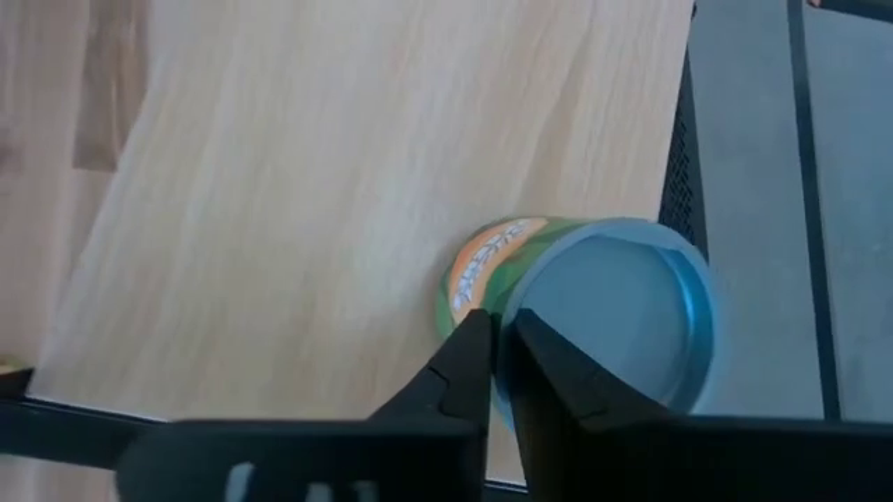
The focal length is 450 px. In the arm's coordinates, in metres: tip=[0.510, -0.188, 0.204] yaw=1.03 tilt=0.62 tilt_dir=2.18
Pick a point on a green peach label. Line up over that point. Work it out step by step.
Green peach label: pixel (528, 261)
Spot straight below the gripper: (437, 333)
Offset right in the picture ≈ 0.006 m
Offset up in the picture ≈ 0.017 m
Picture right, in the arm's axes = (cos(yaw), sin(yaw)) = (cos(1.03), sin(1.03)) = (0.515, 0.857)
Picture up, in the arm's axes = (-sin(yaw), cos(yaw)) = (-0.857, 0.515)
Move = offset right · picture right + offset up · picture up = 0.006 · (0.515, 0.857) + 0.017 · (-0.857, 0.515) = (-0.011, 0.014) m
New position = tip + move = (0.510, -0.188) + (-0.011, 0.014) = (0.499, -0.174) m
Distance to move = √((-0.011)² + 0.014²) = 0.018 m
Lined up already (within 0.02 m)? 0.018 < 0.02, so yes
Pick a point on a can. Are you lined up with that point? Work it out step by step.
Can: pixel (480, 272)
Spot straight below the gripper: (437, 333)
Offset right in the picture ≈ 0.003 m
Offset up in the picture ≈ 0.017 m
Picture right, in the arm's axes = (cos(yaw), sin(yaw)) = (cos(1.03), sin(1.03)) = (0.515, 0.857)
Picture up, in the arm's axes = (-sin(yaw), cos(yaw)) = (-0.857, 0.515)
Move = offset right · picture right + offset up · picture up = 0.003 · (0.515, 0.857) + 0.017 · (-0.857, 0.515) = (-0.013, 0.011) m
New position = tip + move = (0.510, -0.188) + (-0.013, 0.011) = (0.497, -0.177) m
Distance to move = √((-0.013)² + 0.011²) = 0.017 m
Lined up (within 0.02 m)? 0.017 < 0.02, so yes
